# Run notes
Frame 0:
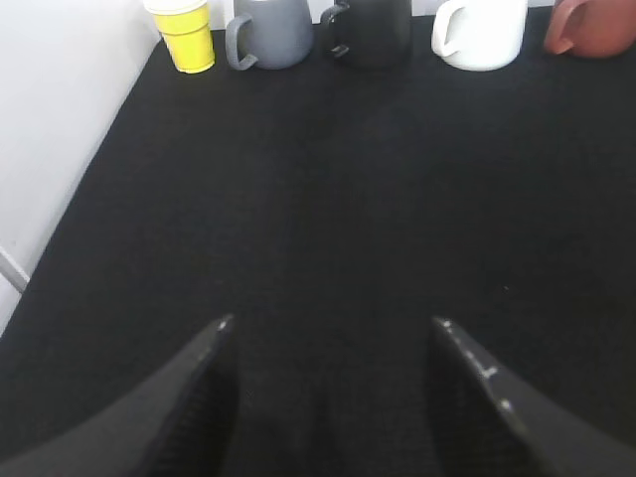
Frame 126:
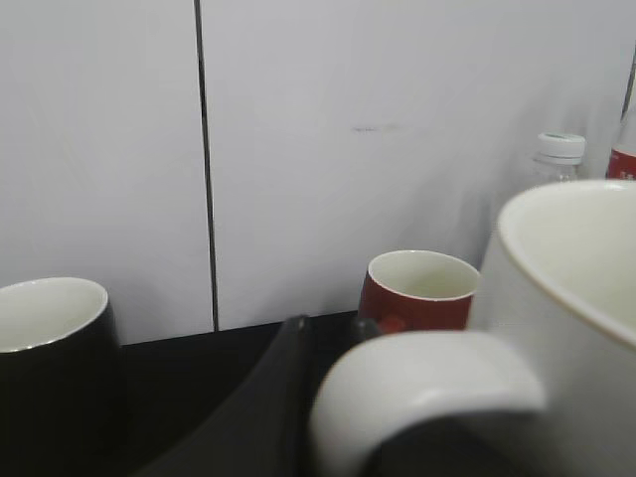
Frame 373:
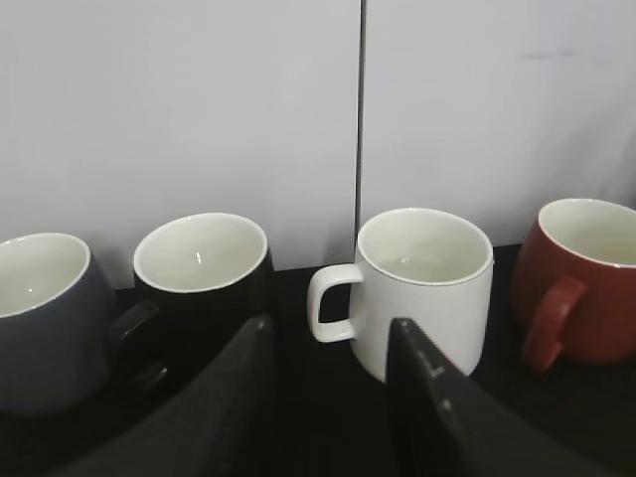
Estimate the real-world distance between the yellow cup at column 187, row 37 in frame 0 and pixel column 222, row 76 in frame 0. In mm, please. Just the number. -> 53
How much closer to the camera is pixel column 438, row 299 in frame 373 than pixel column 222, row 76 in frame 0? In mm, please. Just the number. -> 294
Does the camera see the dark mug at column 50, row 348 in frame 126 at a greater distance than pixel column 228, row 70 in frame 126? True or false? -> false
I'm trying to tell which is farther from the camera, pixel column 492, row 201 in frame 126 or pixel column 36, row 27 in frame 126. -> pixel column 492, row 201 in frame 126
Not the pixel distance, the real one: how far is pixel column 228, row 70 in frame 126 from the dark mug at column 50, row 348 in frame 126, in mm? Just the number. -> 206
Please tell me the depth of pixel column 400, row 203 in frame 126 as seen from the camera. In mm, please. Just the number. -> 422
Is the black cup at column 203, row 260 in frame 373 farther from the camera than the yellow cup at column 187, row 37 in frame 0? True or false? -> false
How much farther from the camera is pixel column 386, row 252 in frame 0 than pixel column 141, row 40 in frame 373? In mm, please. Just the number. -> 60
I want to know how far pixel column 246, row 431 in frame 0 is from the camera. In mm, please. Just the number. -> 276
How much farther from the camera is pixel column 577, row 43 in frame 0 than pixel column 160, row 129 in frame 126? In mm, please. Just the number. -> 162
